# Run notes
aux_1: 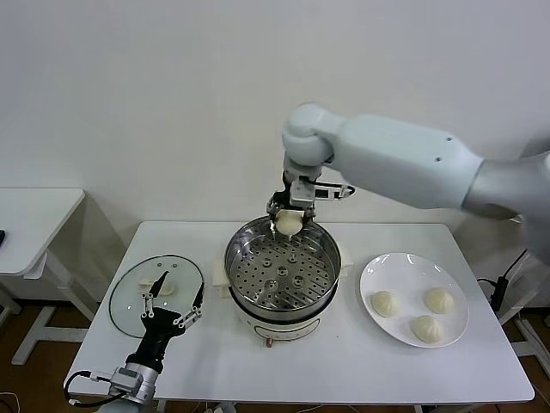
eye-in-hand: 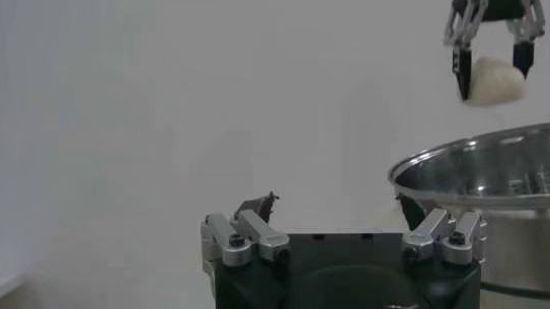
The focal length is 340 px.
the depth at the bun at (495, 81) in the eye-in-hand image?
By my estimate, the bun at (495, 81) in the eye-in-hand image is 381 mm from the camera.

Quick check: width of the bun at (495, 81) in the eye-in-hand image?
The true width of the bun at (495, 81) in the eye-in-hand image is 64 mm.

